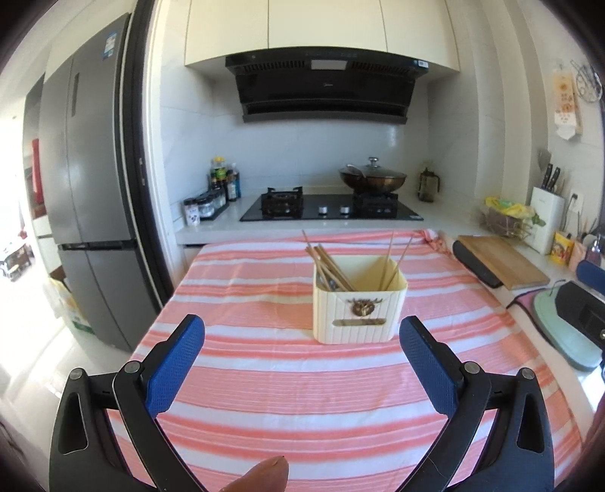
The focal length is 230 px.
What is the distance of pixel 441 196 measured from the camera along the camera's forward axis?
108.5 cm

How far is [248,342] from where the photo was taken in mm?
415

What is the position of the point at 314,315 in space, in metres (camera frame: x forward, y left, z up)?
(0.401, -0.025, -0.114)

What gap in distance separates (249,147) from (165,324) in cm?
107.0

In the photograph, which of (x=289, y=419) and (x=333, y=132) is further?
(x=333, y=132)

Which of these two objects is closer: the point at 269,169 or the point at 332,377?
the point at 332,377

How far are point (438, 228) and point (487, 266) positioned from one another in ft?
1.031

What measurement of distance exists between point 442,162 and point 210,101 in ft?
4.296

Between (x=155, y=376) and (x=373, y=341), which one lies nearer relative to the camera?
(x=155, y=376)

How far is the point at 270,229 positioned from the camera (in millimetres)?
806

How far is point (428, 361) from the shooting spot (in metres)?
0.074

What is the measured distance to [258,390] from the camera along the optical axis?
32.0 centimetres

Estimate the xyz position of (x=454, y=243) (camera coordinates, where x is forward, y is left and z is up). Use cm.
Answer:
(66.6, -52.0, 2.4)

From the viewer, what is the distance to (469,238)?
641 millimetres

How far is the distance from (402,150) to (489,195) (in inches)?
23.00

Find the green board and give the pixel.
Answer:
[560, 333]

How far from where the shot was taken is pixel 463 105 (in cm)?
72.1

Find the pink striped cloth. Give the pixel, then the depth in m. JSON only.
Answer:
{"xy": [265, 397], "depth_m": 0.308}

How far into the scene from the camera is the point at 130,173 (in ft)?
2.084
